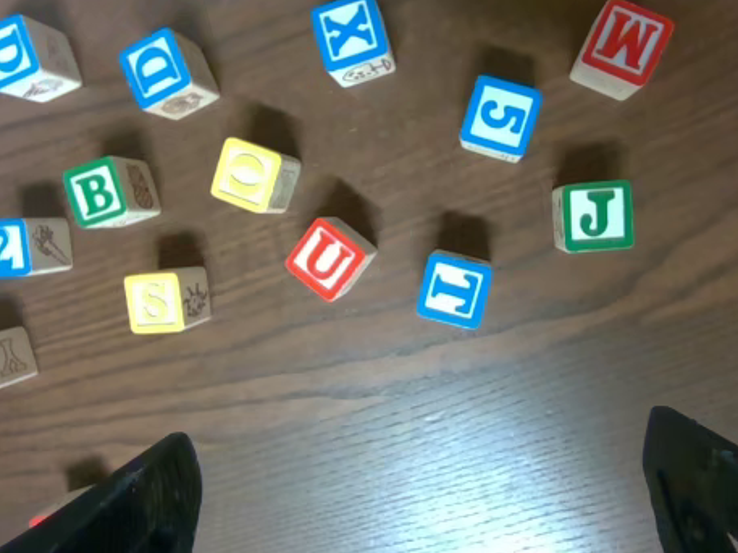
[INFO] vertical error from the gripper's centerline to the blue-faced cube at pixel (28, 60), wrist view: Up 2.4 inches.
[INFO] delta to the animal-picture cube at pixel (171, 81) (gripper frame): Left 4.5 inches, up 2.0 inches, forward 7.7 inches.
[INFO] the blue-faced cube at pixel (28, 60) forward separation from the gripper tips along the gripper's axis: 8.2 inches.
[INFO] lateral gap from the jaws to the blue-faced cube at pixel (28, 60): Left 7.5 inches.
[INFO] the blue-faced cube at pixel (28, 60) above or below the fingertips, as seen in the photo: Above.
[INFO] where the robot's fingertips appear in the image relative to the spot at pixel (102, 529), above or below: Above.
